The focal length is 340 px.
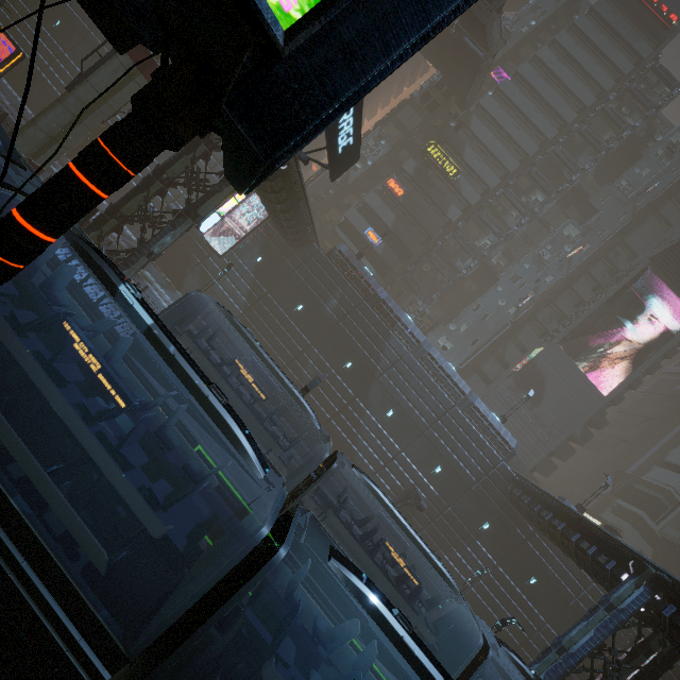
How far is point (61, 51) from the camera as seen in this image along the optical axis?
31875mm

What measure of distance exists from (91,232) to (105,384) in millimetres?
15459

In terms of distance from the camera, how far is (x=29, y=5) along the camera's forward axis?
32.5 metres

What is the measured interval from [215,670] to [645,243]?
2300 inches

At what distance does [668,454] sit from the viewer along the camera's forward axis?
2021 inches

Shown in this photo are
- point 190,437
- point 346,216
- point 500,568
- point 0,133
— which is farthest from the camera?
point 346,216

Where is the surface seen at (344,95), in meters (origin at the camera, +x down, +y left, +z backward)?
(-1.01, -0.02, -1.40)

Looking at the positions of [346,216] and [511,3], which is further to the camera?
[511,3]

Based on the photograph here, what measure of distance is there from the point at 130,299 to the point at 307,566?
6.44m

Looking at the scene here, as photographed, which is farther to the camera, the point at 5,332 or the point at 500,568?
the point at 500,568

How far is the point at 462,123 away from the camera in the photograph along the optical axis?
40594 millimetres

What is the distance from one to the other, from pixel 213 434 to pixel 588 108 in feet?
189

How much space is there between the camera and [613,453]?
59094 mm

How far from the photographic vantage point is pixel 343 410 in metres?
29.2

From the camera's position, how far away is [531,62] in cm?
4081

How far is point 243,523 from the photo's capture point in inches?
287

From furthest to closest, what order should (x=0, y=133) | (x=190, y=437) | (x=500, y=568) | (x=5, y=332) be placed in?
(x=500, y=568) → (x=190, y=437) → (x=0, y=133) → (x=5, y=332)

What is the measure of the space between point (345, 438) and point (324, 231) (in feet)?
86.5

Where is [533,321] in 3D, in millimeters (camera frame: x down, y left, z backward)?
(-2386, -24880, -43625)

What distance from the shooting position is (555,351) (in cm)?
3994

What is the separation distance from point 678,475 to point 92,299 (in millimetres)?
69967

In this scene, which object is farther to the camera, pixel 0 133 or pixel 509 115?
pixel 509 115

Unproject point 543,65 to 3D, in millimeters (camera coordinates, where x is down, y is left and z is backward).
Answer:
(-32918, -24386, -40750)
